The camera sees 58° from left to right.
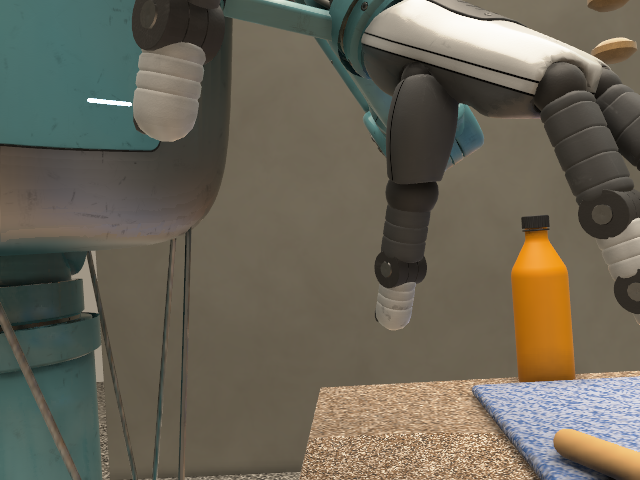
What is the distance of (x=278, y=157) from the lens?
162.8 centimetres

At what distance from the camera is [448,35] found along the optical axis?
21.7cm

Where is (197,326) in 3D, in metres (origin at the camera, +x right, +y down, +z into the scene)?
(-0.348, 0.246, 1.638)

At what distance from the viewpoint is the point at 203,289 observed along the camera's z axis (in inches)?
64.49

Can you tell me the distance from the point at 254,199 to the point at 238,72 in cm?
36.3

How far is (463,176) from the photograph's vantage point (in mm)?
1597

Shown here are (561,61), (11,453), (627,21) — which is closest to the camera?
(561,61)

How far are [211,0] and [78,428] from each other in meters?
0.493

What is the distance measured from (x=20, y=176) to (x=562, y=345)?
628 mm

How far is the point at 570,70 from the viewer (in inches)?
7.35

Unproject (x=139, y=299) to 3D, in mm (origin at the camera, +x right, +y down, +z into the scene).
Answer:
(-516, 170, 1649)

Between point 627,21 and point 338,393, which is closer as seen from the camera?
point 338,393

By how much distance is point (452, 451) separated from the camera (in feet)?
1.766

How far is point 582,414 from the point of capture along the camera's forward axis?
0.576m

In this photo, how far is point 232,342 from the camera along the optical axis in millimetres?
1632

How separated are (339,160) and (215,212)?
38.0 centimetres

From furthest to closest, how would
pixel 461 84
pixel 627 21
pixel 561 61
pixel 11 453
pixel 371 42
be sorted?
pixel 627 21 → pixel 11 453 → pixel 371 42 → pixel 461 84 → pixel 561 61

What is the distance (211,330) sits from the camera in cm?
163.6

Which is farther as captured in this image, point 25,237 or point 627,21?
point 627,21

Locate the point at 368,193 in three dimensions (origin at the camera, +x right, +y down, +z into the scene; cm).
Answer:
(13.5, -13.0, 161.2)

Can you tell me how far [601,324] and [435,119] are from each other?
1.554m

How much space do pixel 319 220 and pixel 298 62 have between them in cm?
44.9

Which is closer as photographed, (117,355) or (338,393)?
(338,393)
